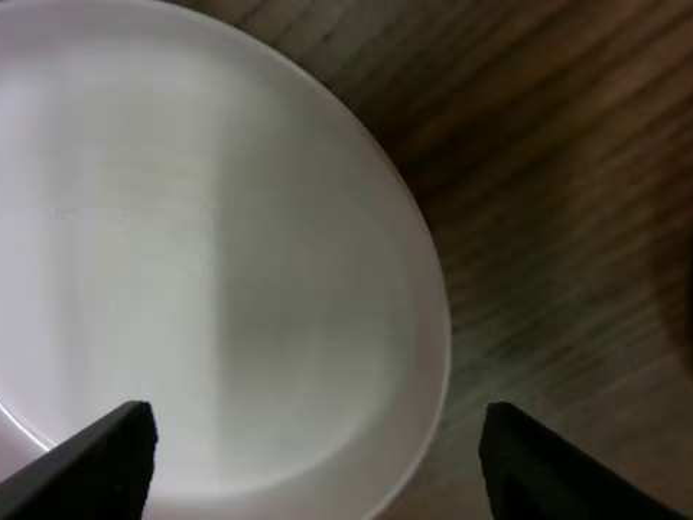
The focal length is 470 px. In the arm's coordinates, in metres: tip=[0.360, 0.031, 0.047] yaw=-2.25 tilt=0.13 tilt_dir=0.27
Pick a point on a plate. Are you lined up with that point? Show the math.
Plate: at (142, 247)
Spot straight below the gripper: (330, 309)
Gap right in the image: about -0.060 m
Gap up in the image: about 0.017 m
Image right, in the arm's axes = (cos(yaw), sin(yaw)) = (cos(-2.25), sin(-2.25)) = (-0.628, -0.778)
Image up, in the arm's axes = (-sin(yaw), cos(yaw)) = (0.778, -0.628)
Move = gap right * image right + gap up * image up = -0.060 * (-0.628, -0.778) + 0.017 * (0.778, -0.628) = (0.051, 0.036) m
Goal = tip + move = (0.360, 0.031) + (0.051, 0.036) = (0.411, 0.067) m
Length of the move = sqrt(0.051^2 + 0.036^2) = 0.062 m
Lined up (within 0.02 m)? 0.062 >= 0.02, so no
